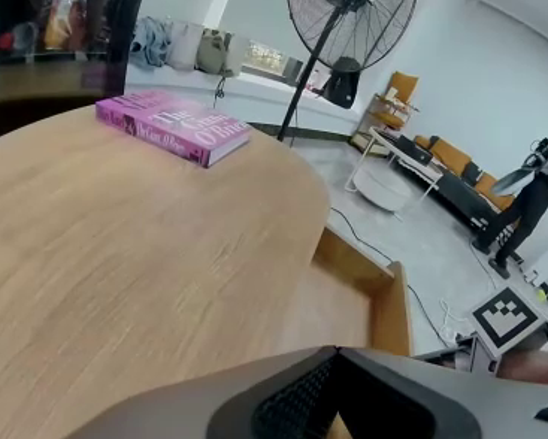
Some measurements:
relative depth the point at (502, 108) wrt the point at (212, 73) - 511mm
the point at (214, 329) or the point at (282, 282) nearer camera - the point at (214, 329)
the point at (214, 329) ↔ the point at (372, 302) distance - 372mm
camera range to the point at (314, 217) - 328mm
the point at (372, 302) camera depth - 425mm
